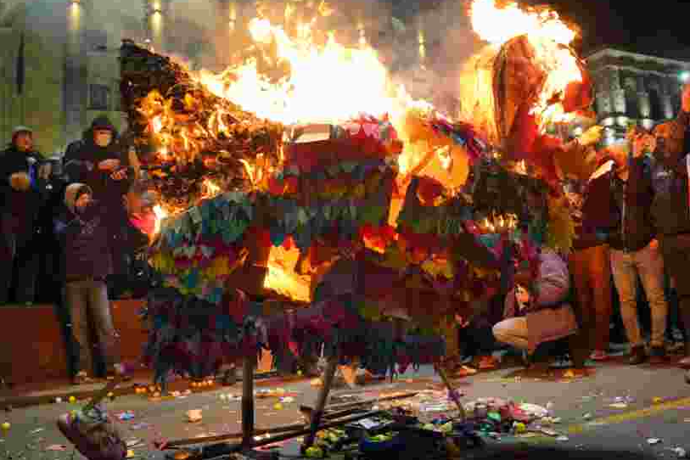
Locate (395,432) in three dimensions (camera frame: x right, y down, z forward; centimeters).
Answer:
(30, 118, 362)

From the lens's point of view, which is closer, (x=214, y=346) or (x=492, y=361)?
(x=214, y=346)

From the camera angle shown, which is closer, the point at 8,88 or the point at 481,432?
the point at 481,432

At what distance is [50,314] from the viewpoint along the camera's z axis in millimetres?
7442

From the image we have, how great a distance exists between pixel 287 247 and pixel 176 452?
4.76 feet

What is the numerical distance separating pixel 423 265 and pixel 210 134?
4.48 ft

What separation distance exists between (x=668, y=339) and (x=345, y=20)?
1785 centimetres

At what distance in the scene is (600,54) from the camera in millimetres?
50877

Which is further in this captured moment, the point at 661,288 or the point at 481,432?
the point at 661,288

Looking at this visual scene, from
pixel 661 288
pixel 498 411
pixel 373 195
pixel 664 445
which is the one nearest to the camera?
pixel 373 195

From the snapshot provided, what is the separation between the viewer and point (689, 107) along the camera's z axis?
5.35 m

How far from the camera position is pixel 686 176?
21.6 ft

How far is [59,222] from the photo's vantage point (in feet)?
25.1

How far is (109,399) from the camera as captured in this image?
21.0 ft

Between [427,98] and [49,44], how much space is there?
28.9 m

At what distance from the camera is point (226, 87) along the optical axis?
12.3 feet

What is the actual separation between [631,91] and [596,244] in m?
50.6

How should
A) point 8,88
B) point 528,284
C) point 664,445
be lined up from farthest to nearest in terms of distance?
point 8,88 > point 528,284 > point 664,445

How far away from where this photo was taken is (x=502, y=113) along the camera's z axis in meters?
3.25

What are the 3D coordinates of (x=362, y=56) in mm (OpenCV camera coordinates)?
(118, -1133, 3982)

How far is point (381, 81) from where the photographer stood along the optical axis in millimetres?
3920

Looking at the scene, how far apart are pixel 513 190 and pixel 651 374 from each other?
378 centimetres

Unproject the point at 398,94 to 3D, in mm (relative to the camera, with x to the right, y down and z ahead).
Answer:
(341, -859, 3868)
